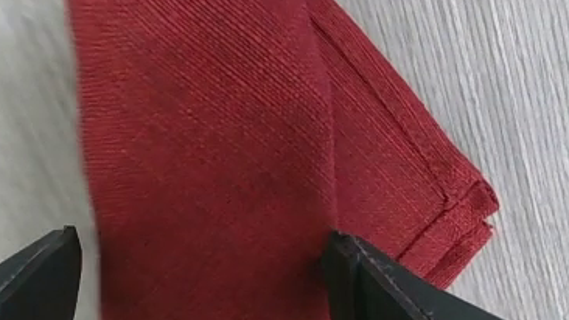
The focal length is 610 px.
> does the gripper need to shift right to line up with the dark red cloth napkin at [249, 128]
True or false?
True.
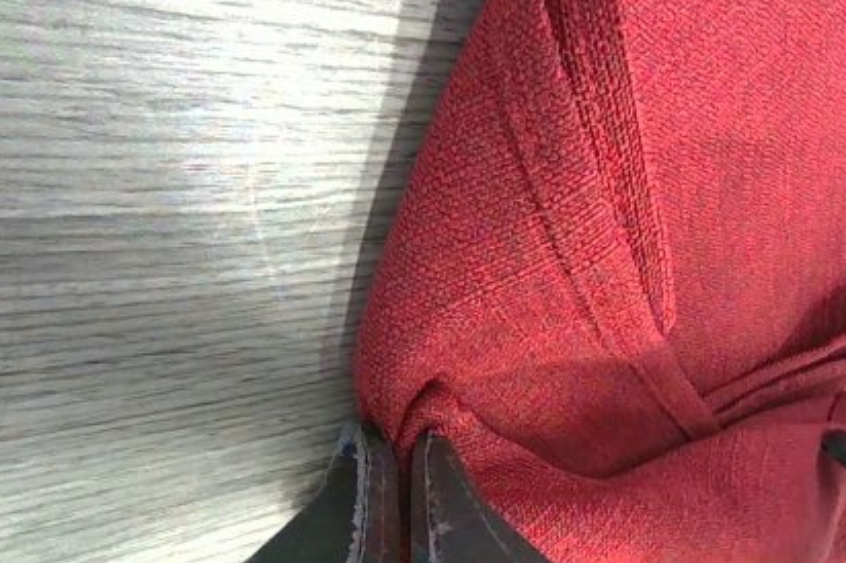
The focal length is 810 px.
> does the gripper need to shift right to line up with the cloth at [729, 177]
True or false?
True.
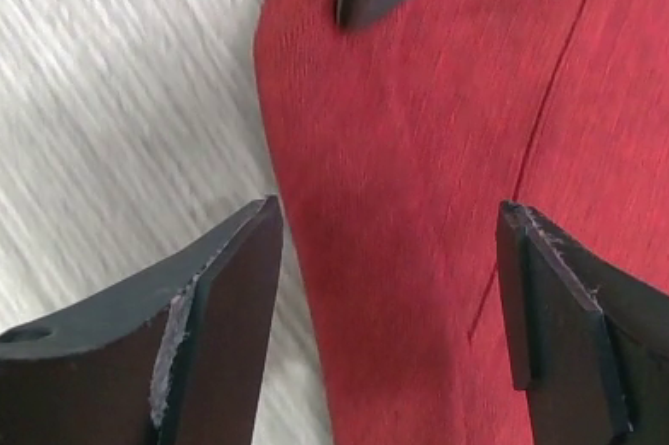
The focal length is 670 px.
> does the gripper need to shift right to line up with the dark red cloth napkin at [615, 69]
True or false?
True.
